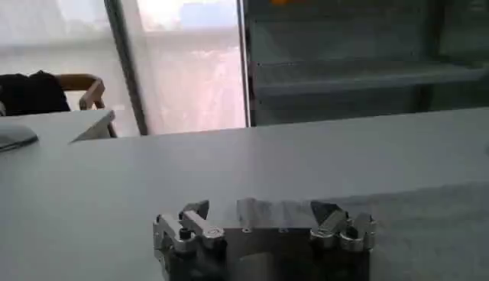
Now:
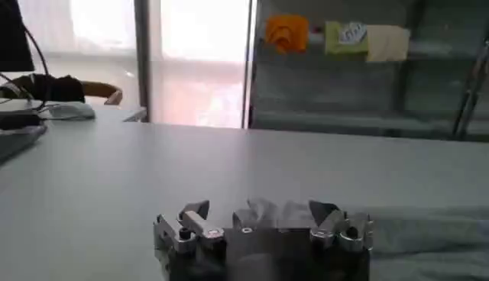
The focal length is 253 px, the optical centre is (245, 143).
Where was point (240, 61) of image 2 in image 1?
[232, 23]
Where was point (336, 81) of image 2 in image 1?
[351, 31]
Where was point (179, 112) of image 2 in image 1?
[173, 94]
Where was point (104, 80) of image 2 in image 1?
[85, 69]
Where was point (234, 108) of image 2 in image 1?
[234, 81]
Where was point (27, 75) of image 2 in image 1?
out of view
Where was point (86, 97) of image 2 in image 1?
[66, 92]
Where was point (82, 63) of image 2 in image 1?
[55, 54]
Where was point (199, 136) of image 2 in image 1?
[171, 155]
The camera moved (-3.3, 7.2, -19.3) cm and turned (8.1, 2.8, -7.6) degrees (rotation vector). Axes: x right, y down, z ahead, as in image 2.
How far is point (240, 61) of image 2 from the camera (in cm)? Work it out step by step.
Same point in image 1: (232, 23)
Lens distortion: small
With the camera's turn undone = (232, 23) rotated by (-8.1, -2.8, 7.6) degrees = (234, 63)
Shift in x = 234 - 240 = -6 px, too small to triangulate
Estimated depth ≈ 164.2 cm
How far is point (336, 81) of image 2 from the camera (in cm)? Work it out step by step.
Same point in image 1: (351, 31)
Lens distortion: small
With the camera's turn undone = (351, 31) rotated by (-8.1, -2.8, 7.6) degrees = (343, 86)
Shift in x = 343 - 336 = 7 px, too small to triangulate
Estimated depth ≈ 151.2 cm
